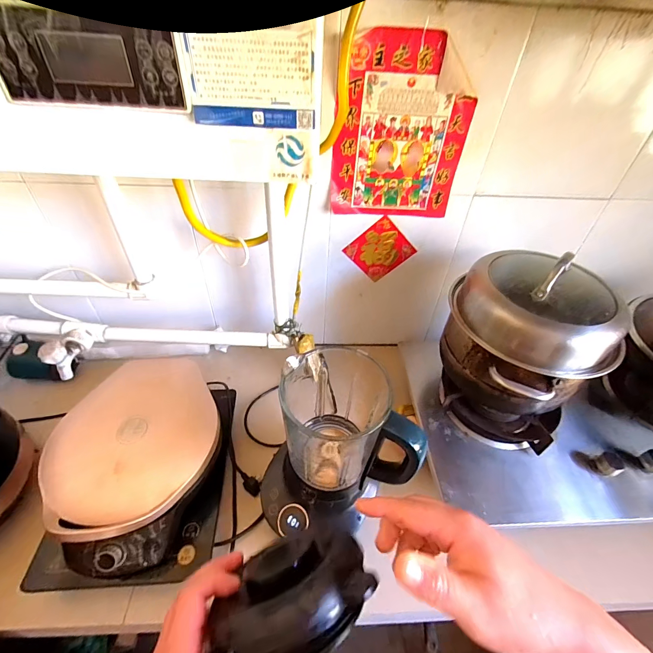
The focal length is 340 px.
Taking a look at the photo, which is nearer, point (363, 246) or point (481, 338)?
point (481, 338)

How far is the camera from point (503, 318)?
0.537 metres

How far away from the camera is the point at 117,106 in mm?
328

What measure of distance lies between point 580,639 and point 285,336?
2.080 feet

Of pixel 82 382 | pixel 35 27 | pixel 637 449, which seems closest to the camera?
pixel 35 27

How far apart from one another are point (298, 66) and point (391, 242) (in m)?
0.495

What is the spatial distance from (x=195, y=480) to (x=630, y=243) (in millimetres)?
1291

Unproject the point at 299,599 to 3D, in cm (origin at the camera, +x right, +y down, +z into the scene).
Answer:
(-1.9, 19.7, 24.4)

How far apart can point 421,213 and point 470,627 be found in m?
0.675

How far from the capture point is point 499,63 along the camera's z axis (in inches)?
22.21

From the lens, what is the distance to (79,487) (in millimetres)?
519

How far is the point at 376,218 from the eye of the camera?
28.88 inches

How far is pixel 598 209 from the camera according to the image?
0.746m

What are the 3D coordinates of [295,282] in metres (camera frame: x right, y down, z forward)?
(-0.066, -0.092, 0.711)

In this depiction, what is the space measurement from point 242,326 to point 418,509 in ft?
2.402

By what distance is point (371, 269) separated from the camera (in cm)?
82.0

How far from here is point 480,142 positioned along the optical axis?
644 millimetres

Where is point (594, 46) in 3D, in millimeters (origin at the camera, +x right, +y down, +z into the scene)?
(435, -454, 548)

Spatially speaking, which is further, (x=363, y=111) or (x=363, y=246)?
(x=363, y=246)

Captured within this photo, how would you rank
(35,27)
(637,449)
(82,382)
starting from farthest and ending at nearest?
(82,382) → (637,449) → (35,27)

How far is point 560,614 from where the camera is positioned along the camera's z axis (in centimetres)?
23.1

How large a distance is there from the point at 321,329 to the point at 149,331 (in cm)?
43.0

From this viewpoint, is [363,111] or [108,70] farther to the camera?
[363,111]
